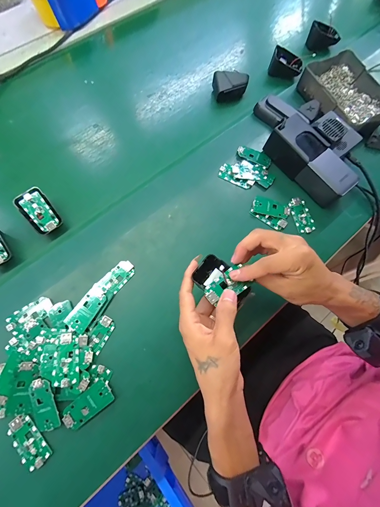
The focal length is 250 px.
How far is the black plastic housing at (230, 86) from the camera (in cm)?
48.5
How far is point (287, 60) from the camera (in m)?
0.50
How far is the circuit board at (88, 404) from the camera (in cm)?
32.0
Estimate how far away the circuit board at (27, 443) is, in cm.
30.6
